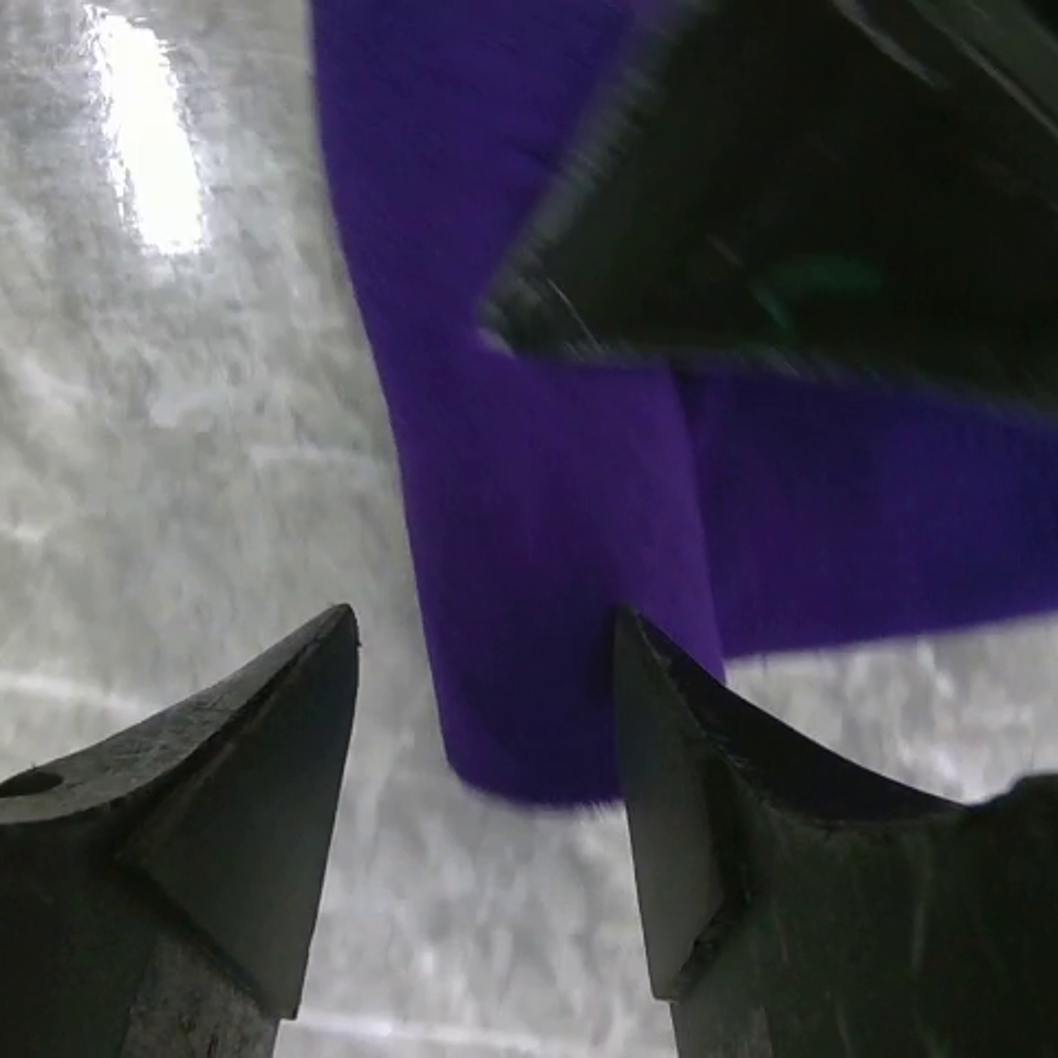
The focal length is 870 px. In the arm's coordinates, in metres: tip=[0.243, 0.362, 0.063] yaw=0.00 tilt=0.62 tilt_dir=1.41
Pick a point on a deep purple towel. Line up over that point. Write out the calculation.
Deep purple towel: pixel (765, 512)
Where the gripper would land: (473, 589)
Offset right in the picture ≈ 0.069 m
Offset up in the picture ≈ 0.007 m
Picture right, in the arm's axes = (cos(yaw), sin(yaw)) = (cos(0.00), sin(0.00)) = (1.000, 0.000)
Picture up, in the arm's axes = (-sin(yaw), cos(yaw)) = (0.000, 1.000)
Move = offset right · picture right + offset up · picture up = 0.069 · (1.000, 0.000) + 0.007 · (0.000, 1.000) = (0.069, 0.007) m
Goal = tip + move = (0.243, 0.362) + (0.069, 0.007) = (0.312, 0.369) m
Distance to move = √(0.069² + 0.007²) = 0.069 m
Lined up already (within 0.02 m)? 0.069 ≥ 0.02, so no
